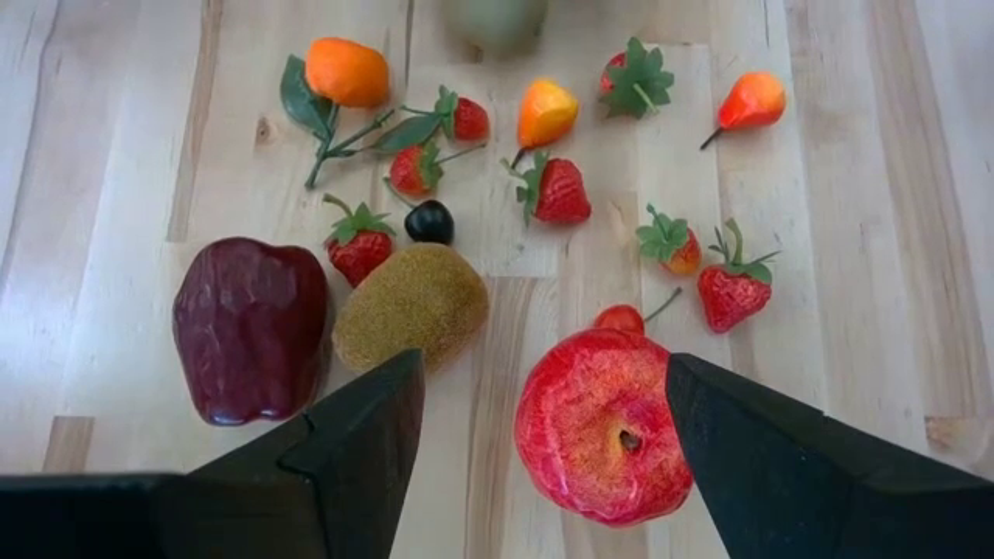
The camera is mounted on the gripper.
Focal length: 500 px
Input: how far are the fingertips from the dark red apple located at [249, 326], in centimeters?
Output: About 15.1 cm straight-line.
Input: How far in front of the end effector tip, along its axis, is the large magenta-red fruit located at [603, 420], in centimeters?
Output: Approximately 6.0 cm.
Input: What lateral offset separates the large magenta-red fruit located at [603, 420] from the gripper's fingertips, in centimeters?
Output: Just about 2.7 cm to the right.
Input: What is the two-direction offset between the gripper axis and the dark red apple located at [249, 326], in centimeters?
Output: It's 11.5 cm to the left and 3.2 cm down.
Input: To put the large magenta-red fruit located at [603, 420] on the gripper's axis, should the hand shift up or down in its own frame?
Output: Move the gripper down.
